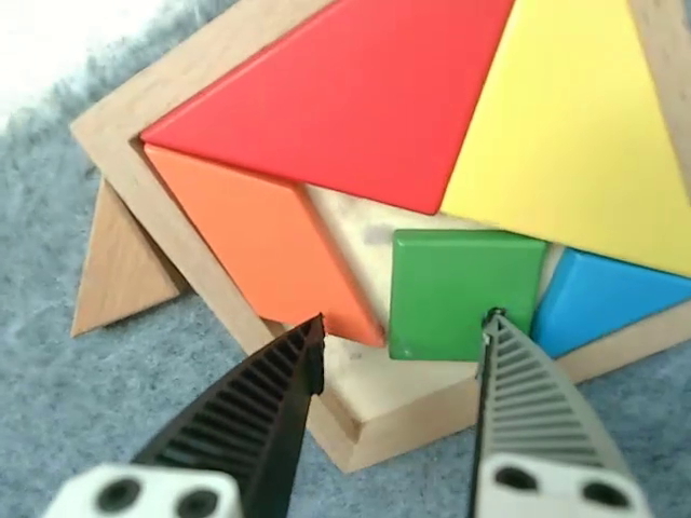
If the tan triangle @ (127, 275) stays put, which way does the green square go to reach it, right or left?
left
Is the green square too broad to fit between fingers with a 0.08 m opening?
no
